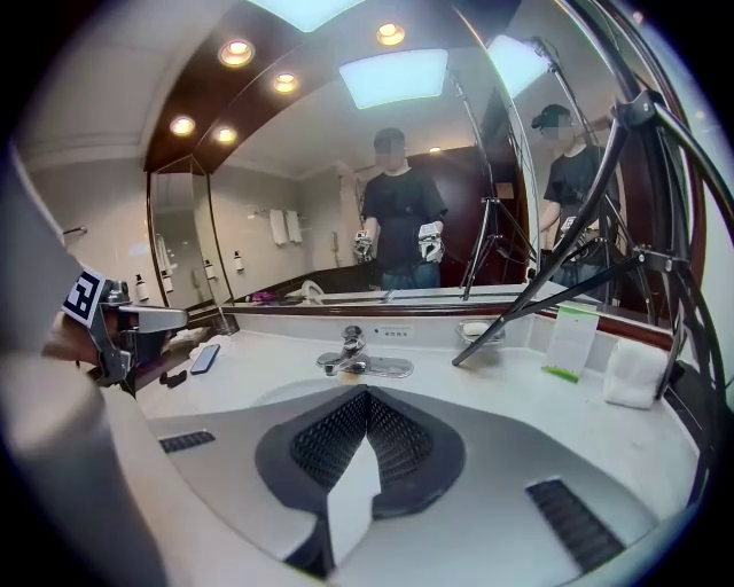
Please estimate how far the spot at [487, 352] lies from the faucet at [350, 350].
About 0.34 m
Please estimate how far the spot at [358, 194] lies from the spot at [231, 283].
About 1.84 m
Please estimate how far the spot at [446, 336] lies from the spot at [301, 249].
About 1.92 m
Please estimate how far the spot at [333, 186] lies from the spot at [508, 172].
About 1.93 m
the depth at the faucet at [350, 350]?
About 0.39 m
Given the spot at [231, 283] and the spot at [446, 336], return the one farther from the camera.
The spot at [231, 283]
